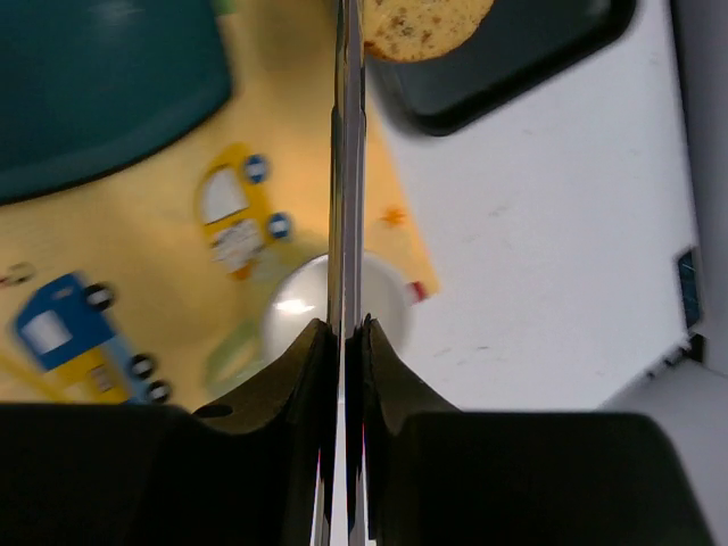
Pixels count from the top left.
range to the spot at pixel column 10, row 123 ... 23.2cm
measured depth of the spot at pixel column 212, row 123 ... 28.1cm
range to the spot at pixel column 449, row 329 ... 39.0cm
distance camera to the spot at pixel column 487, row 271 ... 39.0cm
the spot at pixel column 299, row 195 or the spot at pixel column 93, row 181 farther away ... the spot at pixel column 299, row 195
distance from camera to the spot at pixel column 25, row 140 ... 23.5cm
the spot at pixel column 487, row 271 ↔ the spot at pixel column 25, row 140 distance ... 33.4cm
